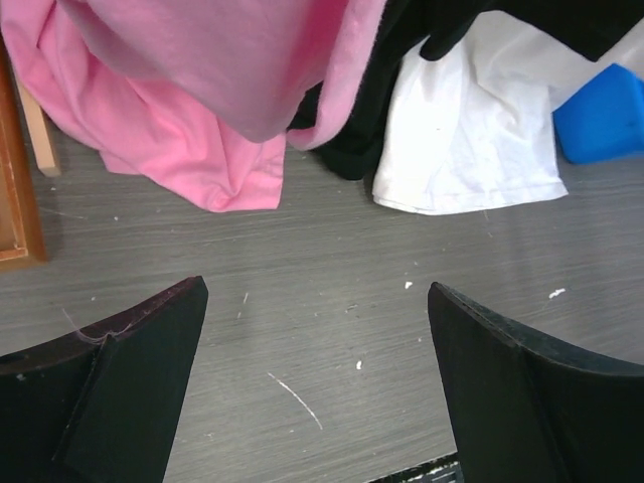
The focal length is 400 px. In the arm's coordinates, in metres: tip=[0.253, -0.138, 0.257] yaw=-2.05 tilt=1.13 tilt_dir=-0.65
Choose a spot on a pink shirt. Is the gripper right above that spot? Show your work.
Pink shirt: pixel (201, 151)
Where the gripper would land: (229, 313)
Error right in the image ~ -0.038 m
Error up in the image ~ 0.149 m
Image right, in the arm's axes = (cos(yaw), sin(yaw)) = (cos(-2.05), sin(-2.05)) = (-0.461, -0.887)
Image up, in the arm's axes = (-sin(yaw), cos(yaw)) = (0.887, -0.461)
Move = error right * image right + error up * image up = -0.038 * (-0.461, -0.887) + 0.149 * (0.887, -0.461) = (0.150, -0.035) m
Goal = tip + move = (0.253, -0.138) + (0.150, -0.035) = (0.403, -0.173) m
Distance to move = sqrt(0.150**2 + (-0.035)**2) = 0.154 m
Lined up (within 0.02 m)? 0.154 >= 0.02, so no
